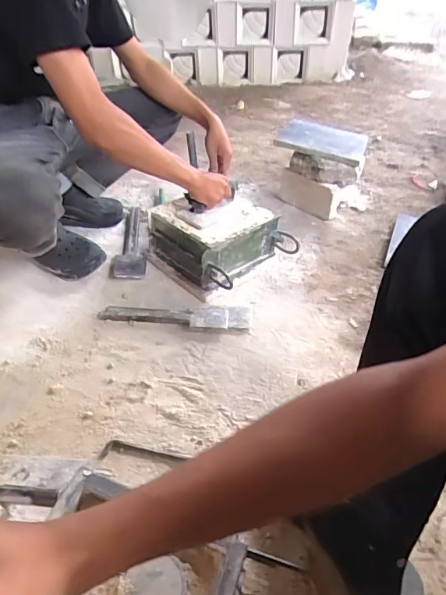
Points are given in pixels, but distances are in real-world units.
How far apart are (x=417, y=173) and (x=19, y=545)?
173.6 centimetres

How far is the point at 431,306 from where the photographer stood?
0.457 metres

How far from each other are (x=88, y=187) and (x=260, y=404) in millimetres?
703

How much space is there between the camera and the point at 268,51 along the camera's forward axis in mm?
2322

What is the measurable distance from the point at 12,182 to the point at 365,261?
848 mm

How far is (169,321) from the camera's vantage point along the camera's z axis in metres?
0.938

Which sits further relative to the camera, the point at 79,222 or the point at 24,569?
the point at 79,222

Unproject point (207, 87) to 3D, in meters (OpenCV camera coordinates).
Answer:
(-0.078, -1.073, 2.222)

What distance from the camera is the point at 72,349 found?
2.934 ft

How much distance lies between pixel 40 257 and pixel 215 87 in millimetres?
1589

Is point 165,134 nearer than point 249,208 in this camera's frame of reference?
No

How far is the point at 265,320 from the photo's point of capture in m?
0.960

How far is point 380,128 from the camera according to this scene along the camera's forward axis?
203.4cm

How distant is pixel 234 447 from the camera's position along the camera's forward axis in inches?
11.83

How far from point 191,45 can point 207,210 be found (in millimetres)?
1283

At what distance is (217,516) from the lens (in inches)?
11.27

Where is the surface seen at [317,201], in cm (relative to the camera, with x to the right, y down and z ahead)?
(27.0, -27.4, 124.0)

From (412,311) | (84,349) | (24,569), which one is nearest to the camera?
(24,569)

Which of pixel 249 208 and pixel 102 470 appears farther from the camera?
pixel 249 208

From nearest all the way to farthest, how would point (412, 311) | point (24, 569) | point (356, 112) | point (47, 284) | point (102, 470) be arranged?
point (24, 569), point (412, 311), point (102, 470), point (47, 284), point (356, 112)

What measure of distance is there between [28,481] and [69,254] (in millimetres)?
507

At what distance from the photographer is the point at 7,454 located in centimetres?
72.0

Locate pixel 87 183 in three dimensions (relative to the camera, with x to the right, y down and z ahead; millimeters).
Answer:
(-343, -290, 1105)
